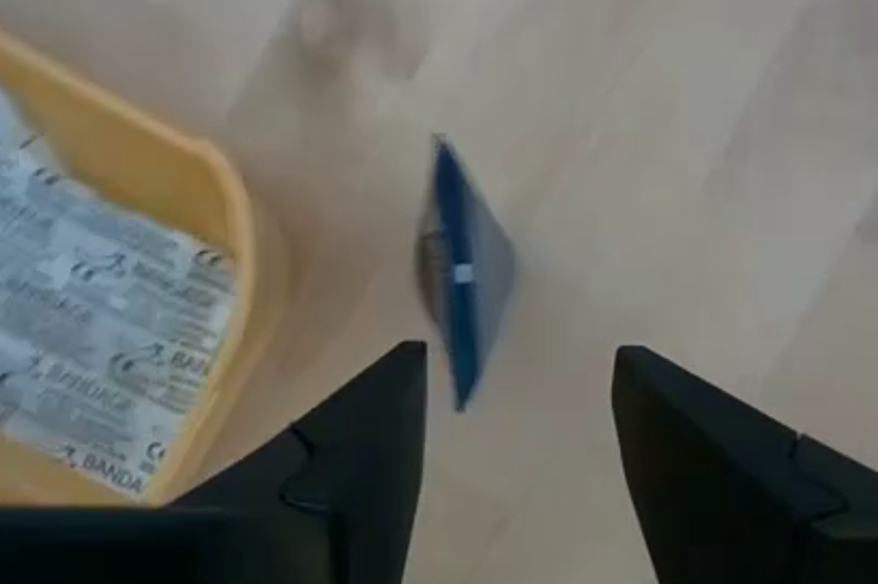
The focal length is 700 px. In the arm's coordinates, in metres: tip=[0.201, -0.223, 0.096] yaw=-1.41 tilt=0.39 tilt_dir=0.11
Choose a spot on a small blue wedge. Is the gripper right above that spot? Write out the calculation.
Small blue wedge: pixel (464, 271)
Going straight down, the gripper lands at: (482, 327)
Error right in the image ≈ -0.009 m
Error up in the image ≈ 0.016 m
Image right, in the arm's axes = (cos(yaw), sin(yaw)) = (cos(-1.41), sin(-1.41)) = (0.160, -0.987)
Image up, in the arm's axes = (-sin(yaw), cos(yaw)) = (0.987, 0.160)
Move = error right × image right + error up × image up = -0.009 × (0.160, -0.987) + 0.016 × (0.987, 0.160) = (0.014, 0.011) m
New position = tip + move = (0.201, -0.223) + (0.014, 0.011) = (0.215, -0.212) m
Distance to move = √(0.014² + 0.011²) = 0.018 m
Lined up (within 0.02 m)? 0.018 < 0.02, so yes
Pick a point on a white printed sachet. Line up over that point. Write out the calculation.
White printed sachet: pixel (18, 320)
Going straight down, the gripper lands at: (482, 327)
Error right in the image ≈ -0.146 m
Error up in the image ≈ 0.001 m
Image right, in the arm's axes = (cos(yaw), sin(yaw)) = (cos(-1.41), sin(-1.41)) = (0.160, -0.987)
Image up, in the arm's axes = (-sin(yaw), cos(yaw)) = (0.987, 0.160)
Move = error right × image right + error up × image up = -0.146 × (0.160, -0.987) + 0.001 × (0.987, 0.160) = (-0.022, 0.144) m
New position = tip + move = (0.201, -0.223) + (-0.022, 0.144) = (0.179, -0.079) m
Distance to move = √((-0.022)² + 0.144²) = 0.146 m
Lined up already (within 0.02 m)? 0.146 ≥ 0.02, so no
